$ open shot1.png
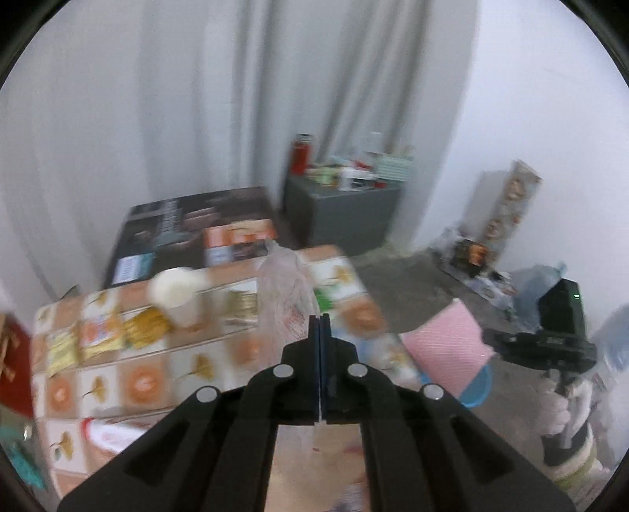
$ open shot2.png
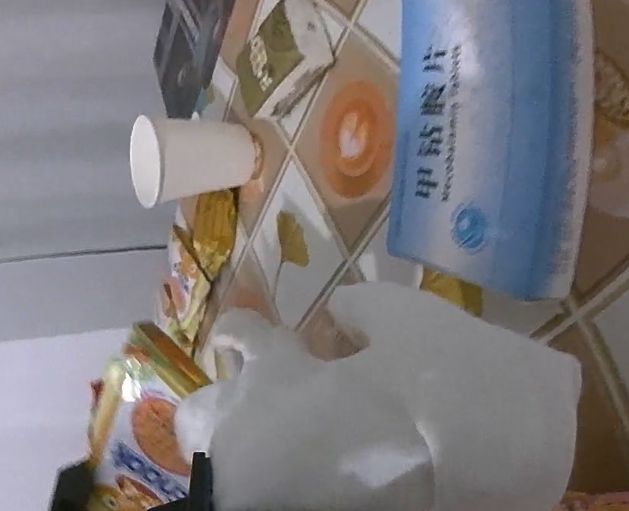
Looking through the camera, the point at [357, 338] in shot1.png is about 396 millimeters away.
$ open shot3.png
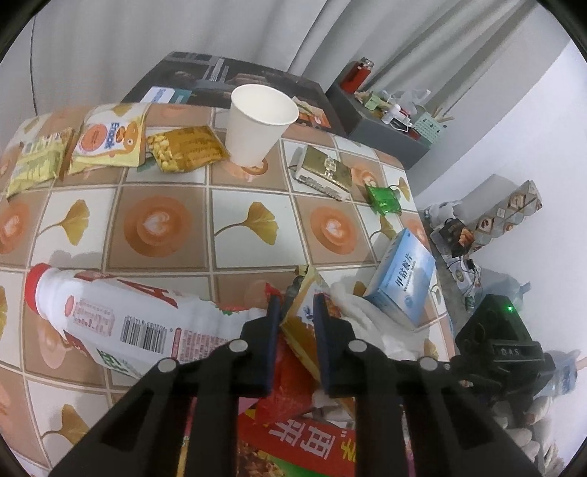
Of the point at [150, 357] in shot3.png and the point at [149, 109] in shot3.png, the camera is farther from the point at [149, 109] in shot3.png.
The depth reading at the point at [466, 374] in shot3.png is 138 millimeters.
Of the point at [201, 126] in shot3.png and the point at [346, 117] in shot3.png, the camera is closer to the point at [201, 126] in shot3.png.
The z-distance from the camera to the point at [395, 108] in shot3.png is 803 millimeters.
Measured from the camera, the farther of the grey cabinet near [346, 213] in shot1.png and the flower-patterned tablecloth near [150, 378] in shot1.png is the grey cabinet.
